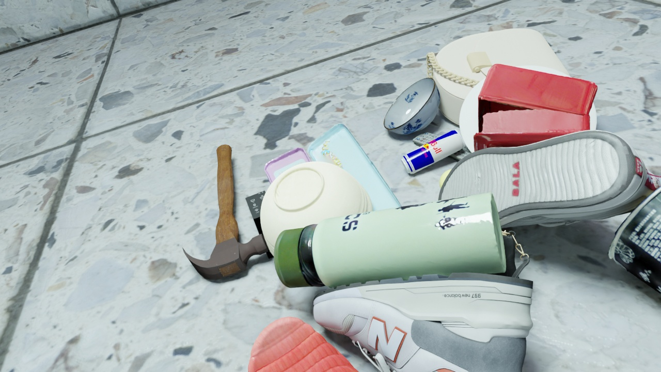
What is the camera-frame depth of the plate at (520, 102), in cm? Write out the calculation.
Edges: (460, 110), (596, 93)
Physical size across the view ≈ 20.2 cm
Apparent size = √((596 − 460)² + (110 − 93)²) = 137 px
Focal length ≈ 470 px
Distance = focal length × physical size / apparent size = 470 × 20.2 / 137 = 69.3 cm
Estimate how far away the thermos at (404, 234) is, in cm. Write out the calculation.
Edges: (274, 265), (500, 231)
Physical size across the view ≈ 23.5 cm
Apparent size = √((500 − 274)² + (265 − 231)²) = 229 px
Distance = focal length × physical size / apparent size = 470 × 23.5 / 229 = 48.2 cm
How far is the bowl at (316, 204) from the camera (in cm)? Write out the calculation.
Edges: (262, 234), (364, 189)
Physical size across the view ≈ 14.2 cm
Apparent size = √((364 − 262)² + (234 − 189)²) = 111 px
Distance = focal length × physical size / apparent size = 470 × 14.2 / 111 = 60.1 cm
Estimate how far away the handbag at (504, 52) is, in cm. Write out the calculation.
Edges: (440, 109), (558, 57)
Physical size across the view ≈ 22.6 cm
Apparent size = √((558 − 440)² + (109 − 57)²) = 129 px
Distance = focal length × physical size / apparent size = 470 × 22.6 / 129 = 82.3 cm
